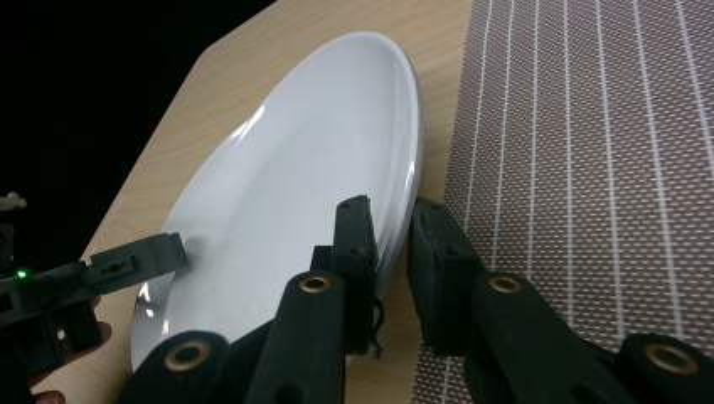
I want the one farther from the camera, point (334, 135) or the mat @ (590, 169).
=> point (334, 135)
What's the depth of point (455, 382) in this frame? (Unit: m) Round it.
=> about 0.13 m
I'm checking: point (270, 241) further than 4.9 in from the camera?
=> yes
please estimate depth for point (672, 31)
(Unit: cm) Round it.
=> about 14 cm
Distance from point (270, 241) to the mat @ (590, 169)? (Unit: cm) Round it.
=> about 16 cm
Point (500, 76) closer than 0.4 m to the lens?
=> yes
